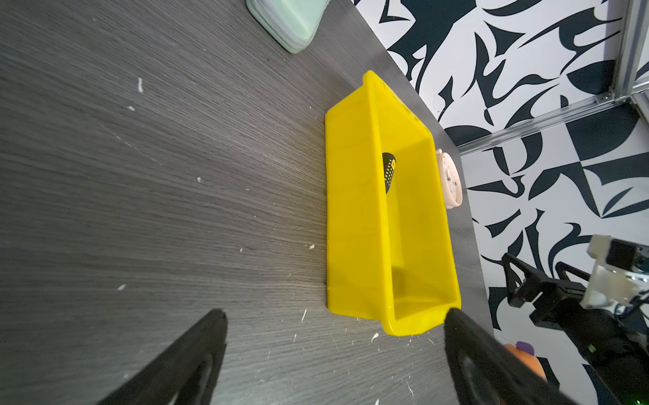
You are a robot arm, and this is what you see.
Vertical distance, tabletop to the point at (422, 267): 3.9 centimetres.
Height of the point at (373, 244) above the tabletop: 6.5 centimetres.
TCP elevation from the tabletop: 9.8 centimetres.
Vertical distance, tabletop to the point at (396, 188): 1.6 centimetres.
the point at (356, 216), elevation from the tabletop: 4.7 centimetres.
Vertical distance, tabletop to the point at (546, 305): 15.2 centimetres.
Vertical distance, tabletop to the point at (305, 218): 0.0 centimetres.
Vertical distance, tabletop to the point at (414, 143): 5.6 centimetres.
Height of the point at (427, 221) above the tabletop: 5.6 centimetres.
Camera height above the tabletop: 17.2 centimetres.
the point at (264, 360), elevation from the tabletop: 0.0 centimetres.
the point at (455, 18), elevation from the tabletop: 13.4 centimetres.
